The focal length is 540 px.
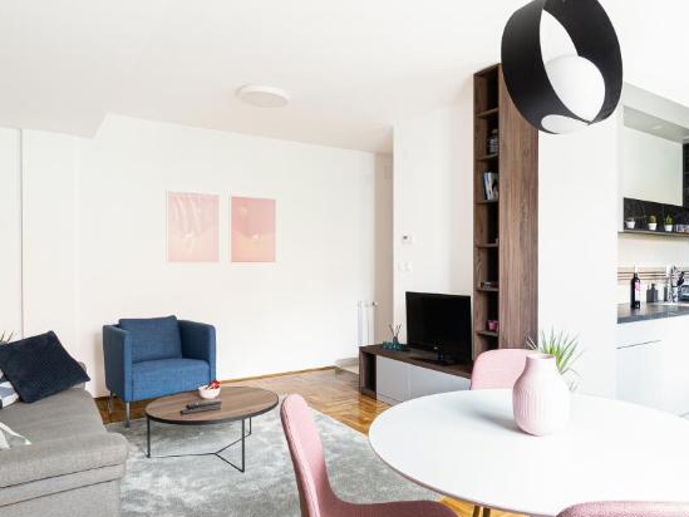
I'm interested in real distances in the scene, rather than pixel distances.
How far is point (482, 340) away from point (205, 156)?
3.31 m

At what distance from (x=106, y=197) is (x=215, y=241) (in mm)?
1027

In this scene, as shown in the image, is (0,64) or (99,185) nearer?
(0,64)

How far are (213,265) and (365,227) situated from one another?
184 cm

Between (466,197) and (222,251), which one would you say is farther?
(222,251)

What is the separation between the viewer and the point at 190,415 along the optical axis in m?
3.17

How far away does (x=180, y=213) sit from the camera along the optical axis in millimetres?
5466

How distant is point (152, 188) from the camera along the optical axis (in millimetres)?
5364

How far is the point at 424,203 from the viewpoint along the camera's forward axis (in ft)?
15.6

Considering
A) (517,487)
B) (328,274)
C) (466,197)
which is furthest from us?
(328,274)

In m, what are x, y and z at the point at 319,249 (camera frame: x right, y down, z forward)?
(-0.25, -0.09, 6.21)

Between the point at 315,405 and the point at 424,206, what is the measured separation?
1.96m

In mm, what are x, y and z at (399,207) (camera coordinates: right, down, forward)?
(536, -464, 5062)

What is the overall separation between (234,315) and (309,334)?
887 mm

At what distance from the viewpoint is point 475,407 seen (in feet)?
5.86

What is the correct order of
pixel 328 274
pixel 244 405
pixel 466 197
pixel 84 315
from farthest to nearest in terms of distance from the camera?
pixel 328 274, pixel 84 315, pixel 466 197, pixel 244 405

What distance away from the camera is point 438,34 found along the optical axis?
316cm

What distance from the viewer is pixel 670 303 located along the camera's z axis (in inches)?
181

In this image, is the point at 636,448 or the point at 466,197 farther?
the point at 466,197

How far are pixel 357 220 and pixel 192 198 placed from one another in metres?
1.87

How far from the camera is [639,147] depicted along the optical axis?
4.39 meters

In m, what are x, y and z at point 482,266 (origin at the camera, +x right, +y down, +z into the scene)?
(1.03, 0.07, 3.93)

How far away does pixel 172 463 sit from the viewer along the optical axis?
3.34 m
